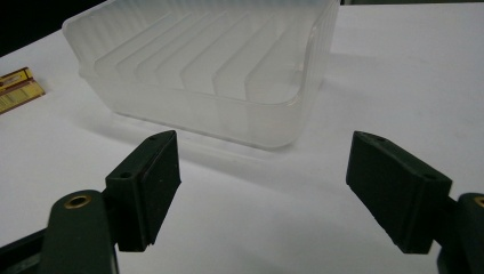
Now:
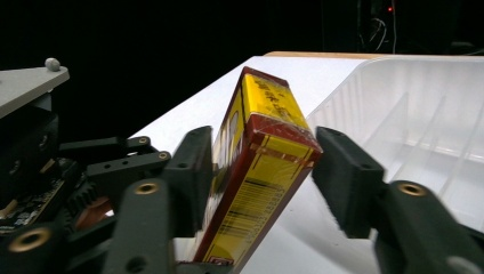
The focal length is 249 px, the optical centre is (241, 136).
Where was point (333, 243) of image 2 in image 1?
[113, 126]
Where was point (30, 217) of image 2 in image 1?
out of view
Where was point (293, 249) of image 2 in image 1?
[81, 137]
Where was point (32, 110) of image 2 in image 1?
out of view
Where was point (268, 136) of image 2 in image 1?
moved
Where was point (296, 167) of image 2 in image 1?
moved
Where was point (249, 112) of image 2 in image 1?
moved
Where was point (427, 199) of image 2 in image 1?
on the gripper
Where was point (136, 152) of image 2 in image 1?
moved
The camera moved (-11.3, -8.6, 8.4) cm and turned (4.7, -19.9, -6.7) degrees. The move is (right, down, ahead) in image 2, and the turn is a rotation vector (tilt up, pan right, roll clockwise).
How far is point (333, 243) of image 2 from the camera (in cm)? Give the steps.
In image 1: (113, 126)
Lens distortion: small
With the camera's turn undone = (113, 126) rotated by (-4.7, 19.9, 6.7) degrees = (210, 138)
Parallax in x = 210 - 333 = -123 px
Pixels from centre = 210 - 241 = -31 px
Depth = (focal length * move right - pixels from centre * move ahead) / parallax = (249 * (-11.3) - (-31) * 8.4) / (-123) = (-2813.7 - (-260.4)) / (-123) = -2553.3 / (-123) = 20.8 cm
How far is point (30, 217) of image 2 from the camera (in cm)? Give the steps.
In image 1: out of view, so can't triangulate
Depth ~ 11.2 cm
